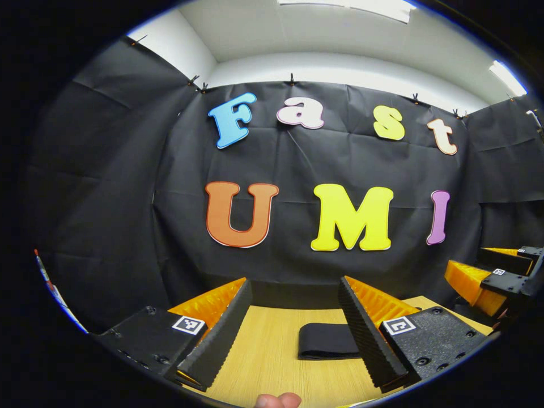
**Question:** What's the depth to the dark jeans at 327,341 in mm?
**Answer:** Approx. 381mm

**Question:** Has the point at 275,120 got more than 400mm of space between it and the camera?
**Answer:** Yes

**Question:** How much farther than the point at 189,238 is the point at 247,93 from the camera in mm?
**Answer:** Approx. 141mm

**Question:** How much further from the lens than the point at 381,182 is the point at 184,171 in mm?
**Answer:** Approx. 113mm

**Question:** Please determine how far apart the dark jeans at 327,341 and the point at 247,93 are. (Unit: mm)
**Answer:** Approx. 1310mm

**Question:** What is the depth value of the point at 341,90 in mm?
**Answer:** Approx. 758mm

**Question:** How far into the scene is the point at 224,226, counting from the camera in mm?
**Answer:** Approx. 711mm

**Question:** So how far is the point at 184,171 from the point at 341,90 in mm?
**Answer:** Approx. 934mm

